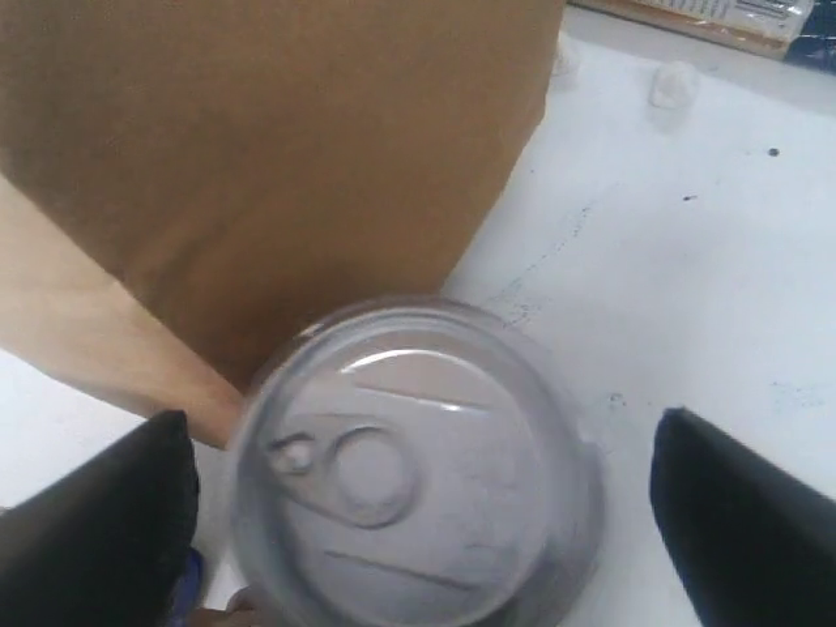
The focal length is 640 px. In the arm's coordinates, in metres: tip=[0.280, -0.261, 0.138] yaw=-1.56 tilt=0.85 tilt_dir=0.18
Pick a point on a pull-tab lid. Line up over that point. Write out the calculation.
Pull-tab lid: pixel (412, 472)
Spot straight below the gripper: (428, 461)
Error right in the image ≈ -0.003 m
Error up in the image ≈ -0.002 m
Image right, in the arm's axes = (cos(yaw), sin(yaw)) = (cos(-1.56), sin(-1.56)) = (0.011, -1.000)
Image up, in the arm's axes = (-sin(yaw), cos(yaw)) = (1.000, 0.011)
Move = error right × image right + error up × image up = -0.003 × (0.011, -1.000) + (-0.002) × (1.000, 0.011) = (-0.002, 0.003) m
Target = tip + move = (0.280, -0.261) + (-0.002, 0.003) = (0.278, -0.258) m
Length of the move = √((-0.002)² + 0.003²) = 0.004 m
Already lined up (within 0.02 m)? 0.004 < 0.02, so yes
